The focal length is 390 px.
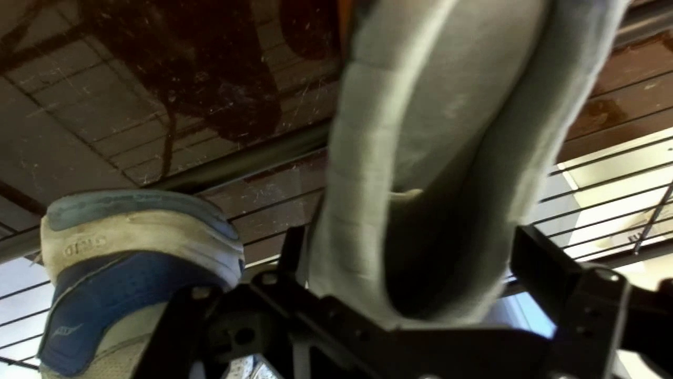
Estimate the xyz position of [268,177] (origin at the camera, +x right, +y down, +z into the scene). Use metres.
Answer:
(-0.078, -0.016, 0.428)

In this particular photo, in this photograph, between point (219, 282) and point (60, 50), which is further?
point (60, 50)

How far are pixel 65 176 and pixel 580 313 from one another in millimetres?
442

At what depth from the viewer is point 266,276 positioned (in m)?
0.115

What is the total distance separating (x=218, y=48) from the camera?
30.1 cm

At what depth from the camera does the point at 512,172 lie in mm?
155

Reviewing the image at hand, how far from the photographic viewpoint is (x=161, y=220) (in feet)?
0.603

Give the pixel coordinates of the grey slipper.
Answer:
(446, 147)

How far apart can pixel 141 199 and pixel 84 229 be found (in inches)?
1.04

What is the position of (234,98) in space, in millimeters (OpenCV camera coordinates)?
(-92, -82, 339)

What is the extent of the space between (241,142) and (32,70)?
168 millimetres

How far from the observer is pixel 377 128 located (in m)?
0.126

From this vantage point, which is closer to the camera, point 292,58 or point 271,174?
point 292,58

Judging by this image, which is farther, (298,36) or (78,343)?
(298,36)

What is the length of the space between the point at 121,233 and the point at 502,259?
168 mm

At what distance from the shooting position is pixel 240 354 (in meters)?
0.114

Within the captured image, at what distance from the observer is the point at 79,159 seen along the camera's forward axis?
1.211 feet

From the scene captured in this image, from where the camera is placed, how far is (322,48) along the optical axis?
313mm
